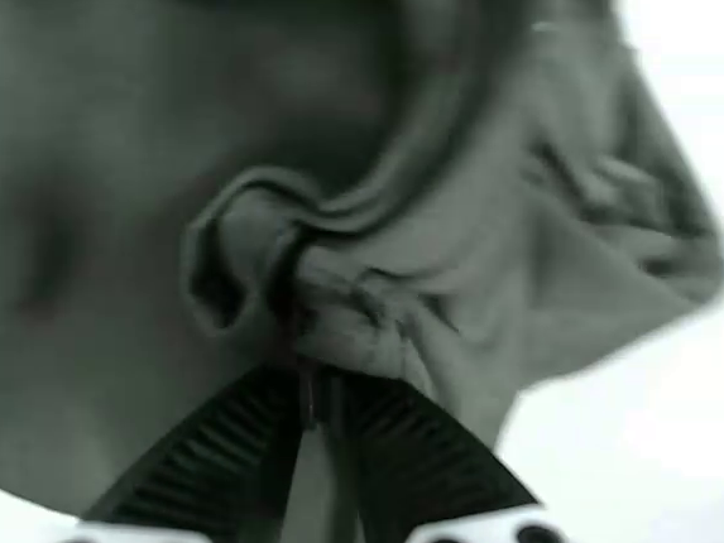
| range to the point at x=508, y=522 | 8 cm |
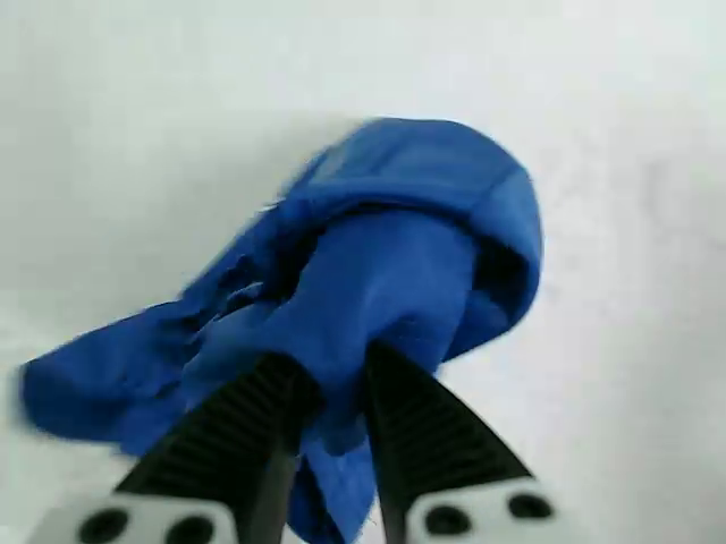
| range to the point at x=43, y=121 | 30 cm |
